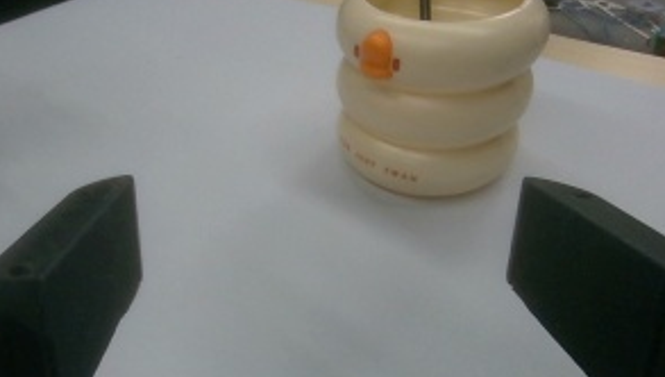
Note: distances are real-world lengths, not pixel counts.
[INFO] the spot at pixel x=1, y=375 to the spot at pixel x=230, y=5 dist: 48.8 cm.
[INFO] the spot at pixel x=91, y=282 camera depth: 7.3 cm.
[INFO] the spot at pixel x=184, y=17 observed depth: 47.9 cm.
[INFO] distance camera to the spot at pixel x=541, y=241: 9.6 cm.
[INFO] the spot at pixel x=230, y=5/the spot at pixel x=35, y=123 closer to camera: The spot at pixel x=35, y=123.
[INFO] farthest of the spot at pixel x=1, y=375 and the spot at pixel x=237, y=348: The spot at pixel x=237, y=348.
